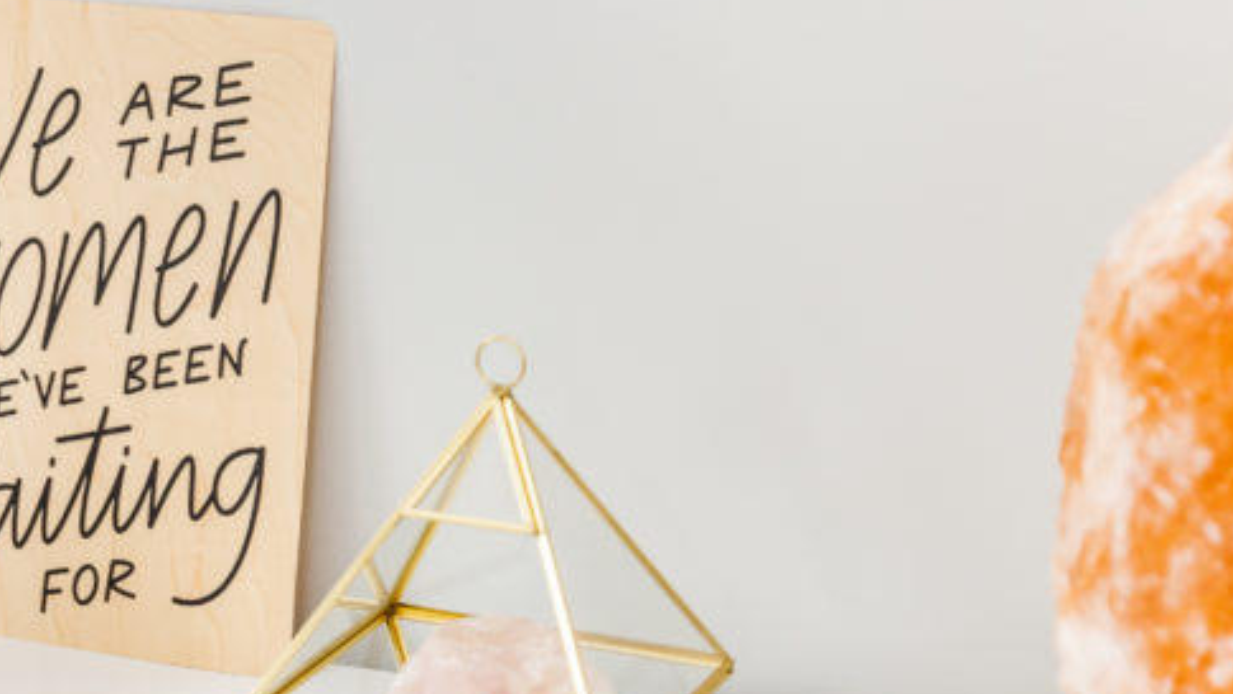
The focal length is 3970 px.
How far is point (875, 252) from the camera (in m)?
1.216
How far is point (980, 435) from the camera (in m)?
1.221
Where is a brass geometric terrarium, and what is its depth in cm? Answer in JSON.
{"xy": [512, 603], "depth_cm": 128.8}
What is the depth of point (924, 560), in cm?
123.5
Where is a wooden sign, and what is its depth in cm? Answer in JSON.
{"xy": [85, 321], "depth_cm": 129.9}
